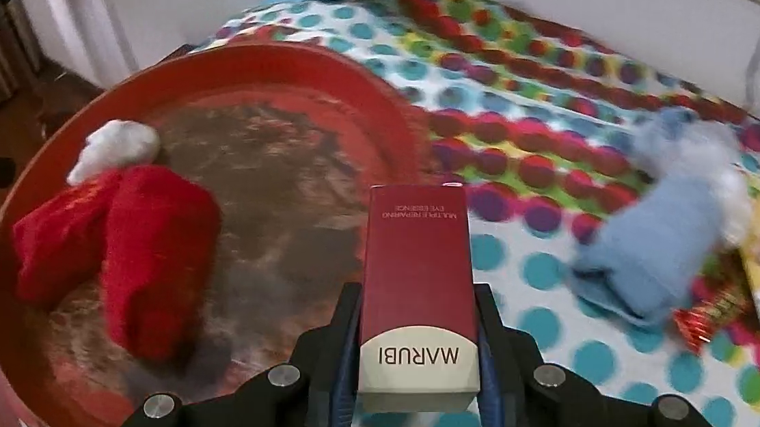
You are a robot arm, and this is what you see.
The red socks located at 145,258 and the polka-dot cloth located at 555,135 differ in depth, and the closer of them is the red socks.
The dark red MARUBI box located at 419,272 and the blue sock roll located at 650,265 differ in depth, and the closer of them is the dark red MARUBI box.
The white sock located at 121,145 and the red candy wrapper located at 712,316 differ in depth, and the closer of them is the red candy wrapper.
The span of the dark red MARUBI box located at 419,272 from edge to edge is 2.8 cm.
